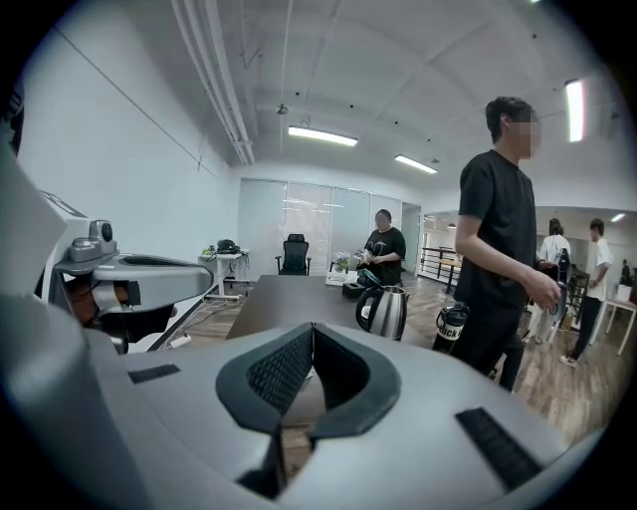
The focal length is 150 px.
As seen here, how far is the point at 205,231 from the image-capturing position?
6.972ft

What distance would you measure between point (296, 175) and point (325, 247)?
1844 mm

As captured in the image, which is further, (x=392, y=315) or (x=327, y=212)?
(x=327, y=212)

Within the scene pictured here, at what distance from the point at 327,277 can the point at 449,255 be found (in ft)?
15.191

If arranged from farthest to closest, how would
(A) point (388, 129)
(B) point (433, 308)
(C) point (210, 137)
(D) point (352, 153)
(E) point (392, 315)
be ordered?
1. (D) point (352, 153)
2. (A) point (388, 129)
3. (B) point (433, 308)
4. (C) point (210, 137)
5. (E) point (392, 315)

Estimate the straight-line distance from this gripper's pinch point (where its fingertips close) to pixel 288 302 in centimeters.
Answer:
78.3

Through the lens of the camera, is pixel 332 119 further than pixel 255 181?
No

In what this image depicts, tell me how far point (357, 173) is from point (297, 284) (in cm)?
354.4

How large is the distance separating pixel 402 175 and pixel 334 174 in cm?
218.0

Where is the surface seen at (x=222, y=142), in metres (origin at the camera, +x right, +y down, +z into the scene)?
(-1.832, -2.091, 2.270)

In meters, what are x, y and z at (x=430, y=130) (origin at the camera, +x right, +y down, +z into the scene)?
(2.510, -2.639, 2.310)

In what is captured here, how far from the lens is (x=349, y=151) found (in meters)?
3.435

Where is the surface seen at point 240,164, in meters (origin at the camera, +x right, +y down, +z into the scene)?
(-1.744, -1.957, 2.954)

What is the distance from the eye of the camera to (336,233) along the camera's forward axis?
3.658 metres

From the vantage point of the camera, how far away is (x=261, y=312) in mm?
693

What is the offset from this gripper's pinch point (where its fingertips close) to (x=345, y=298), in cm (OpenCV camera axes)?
(19.5, 25.6, 82.8)

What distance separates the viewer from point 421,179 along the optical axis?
3998 millimetres

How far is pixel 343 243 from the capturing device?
3.725m

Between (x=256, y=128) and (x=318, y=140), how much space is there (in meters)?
1.442

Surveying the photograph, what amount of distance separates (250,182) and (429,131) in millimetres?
4222

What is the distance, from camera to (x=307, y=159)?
10.741 feet

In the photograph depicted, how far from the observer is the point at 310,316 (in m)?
0.697

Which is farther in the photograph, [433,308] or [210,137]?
[433,308]

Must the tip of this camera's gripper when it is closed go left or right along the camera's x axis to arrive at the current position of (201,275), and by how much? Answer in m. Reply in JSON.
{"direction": "left", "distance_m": 0.101}

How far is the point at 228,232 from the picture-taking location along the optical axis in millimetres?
3012

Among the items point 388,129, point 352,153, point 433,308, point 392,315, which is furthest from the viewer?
point 352,153

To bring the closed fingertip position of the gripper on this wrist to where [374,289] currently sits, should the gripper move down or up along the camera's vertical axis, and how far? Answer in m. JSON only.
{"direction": "down", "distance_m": 0.096}
